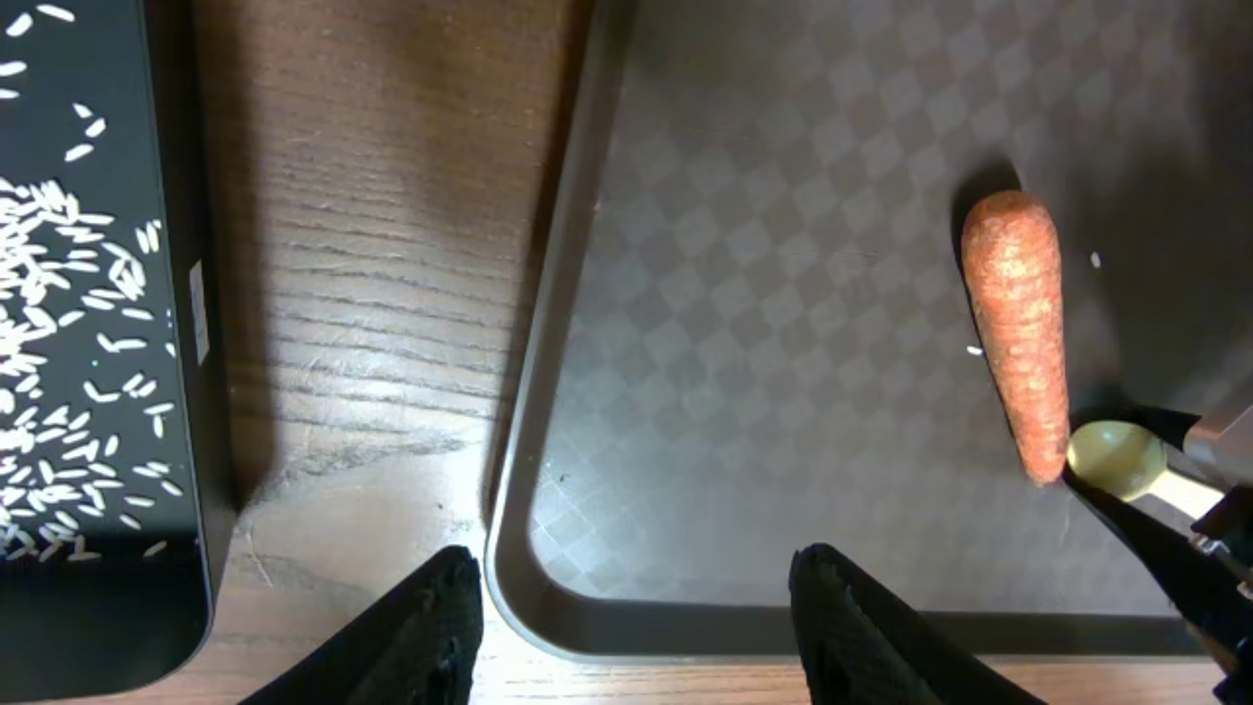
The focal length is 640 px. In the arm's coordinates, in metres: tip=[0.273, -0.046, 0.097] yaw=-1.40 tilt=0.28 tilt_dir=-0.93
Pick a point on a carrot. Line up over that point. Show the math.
Carrot: at (1011, 257)
Where the gripper would land: (542, 360)
Error right in the picture ≈ 0.139 m
Error up in the picture ≈ 0.030 m
Picture right, in the arm's axes = (cos(yaw), sin(yaw)) = (cos(-1.40), sin(-1.40)) = (0.170, -0.985)
Picture up, in the arm's axes = (-sin(yaw), cos(yaw)) = (0.985, 0.170)
Move = error right · picture right + error up · picture up = 0.139 · (0.170, -0.985) + 0.030 · (0.985, 0.170) = (0.053, -0.132) m
New position = tip + move = (0.273, -0.046) + (0.053, -0.132) = (0.326, -0.178) m
Length of the move = √(0.053² + (-0.132)²) = 0.142 m
Lined up to begin with (within 0.02 m)? 0.142 ≥ 0.02, so no
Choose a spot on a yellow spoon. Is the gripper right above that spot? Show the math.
Yellow spoon: at (1116, 453)
Where the gripper would land: (542, 360)
Error right in the picture ≈ 0.223 m
Error up in the picture ≈ -0.054 m
Picture right, in the arm's axes = (cos(yaw), sin(yaw)) = (cos(-1.40), sin(-1.40)) = (0.170, -0.985)
Picture up, in the arm's axes = (-sin(yaw), cos(yaw)) = (0.985, 0.170)
Move = error right · picture right + error up · picture up = 0.223 · (0.170, -0.985) + (-0.054) · (0.985, 0.170) = (-0.015, -0.229) m
New position = tip + move = (0.273, -0.046) + (-0.015, -0.229) = (0.258, -0.275) m
Length of the move = √((-0.015)² + (-0.229)²) = 0.229 m
Lined up (within 0.02 m)? 0.229 ≥ 0.02, so no
